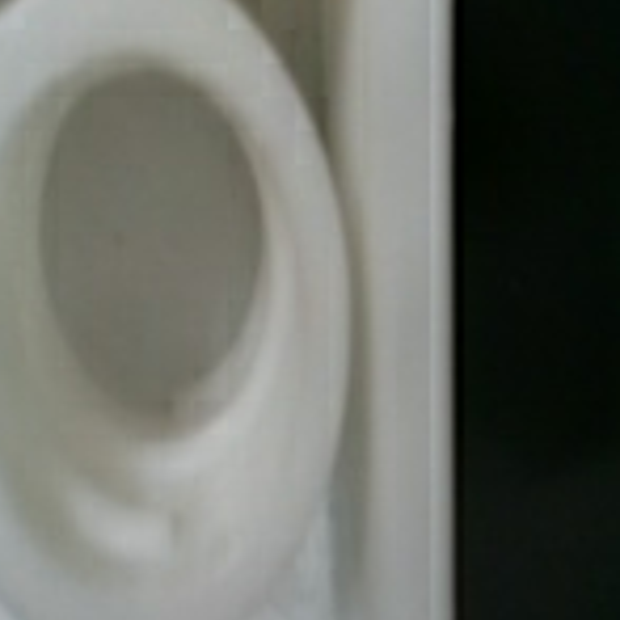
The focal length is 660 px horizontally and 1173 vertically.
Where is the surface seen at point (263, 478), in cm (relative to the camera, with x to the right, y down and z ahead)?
(-0.5, 1.0, 6.7)

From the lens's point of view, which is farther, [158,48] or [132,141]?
[132,141]

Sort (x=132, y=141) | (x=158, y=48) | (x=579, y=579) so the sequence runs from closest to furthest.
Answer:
1. (x=158, y=48)
2. (x=132, y=141)
3. (x=579, y=579)

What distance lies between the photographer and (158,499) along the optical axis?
0.07m

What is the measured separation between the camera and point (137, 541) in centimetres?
6.6

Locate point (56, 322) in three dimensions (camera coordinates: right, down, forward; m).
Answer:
(-0.029, 0.001, 0.080)

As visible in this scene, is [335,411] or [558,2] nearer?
[335,411]

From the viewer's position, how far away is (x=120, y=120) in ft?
0.26

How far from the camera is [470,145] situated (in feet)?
0.28

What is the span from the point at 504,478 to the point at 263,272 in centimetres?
4.0

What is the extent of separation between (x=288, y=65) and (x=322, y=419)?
28 millimetres

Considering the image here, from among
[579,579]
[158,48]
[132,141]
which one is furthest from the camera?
[579,579]

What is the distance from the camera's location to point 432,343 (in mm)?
63

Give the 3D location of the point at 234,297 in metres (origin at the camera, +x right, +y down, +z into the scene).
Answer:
(-0.009, -0.001, 0.083)

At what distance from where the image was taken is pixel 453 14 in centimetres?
8.3

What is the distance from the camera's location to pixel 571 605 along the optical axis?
100 mm

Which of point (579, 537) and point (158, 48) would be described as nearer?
point (158, 48)

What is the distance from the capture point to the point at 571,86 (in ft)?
0.28

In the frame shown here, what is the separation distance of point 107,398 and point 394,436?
3.6cm

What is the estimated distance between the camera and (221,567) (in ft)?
0.21

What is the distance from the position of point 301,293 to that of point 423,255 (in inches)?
0.45

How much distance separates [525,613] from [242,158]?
5.7cm
